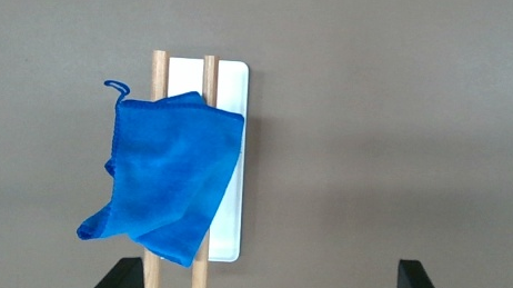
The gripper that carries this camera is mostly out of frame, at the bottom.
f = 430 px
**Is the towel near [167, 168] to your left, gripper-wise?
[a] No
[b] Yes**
b

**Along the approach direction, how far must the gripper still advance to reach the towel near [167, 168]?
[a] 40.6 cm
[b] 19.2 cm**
b

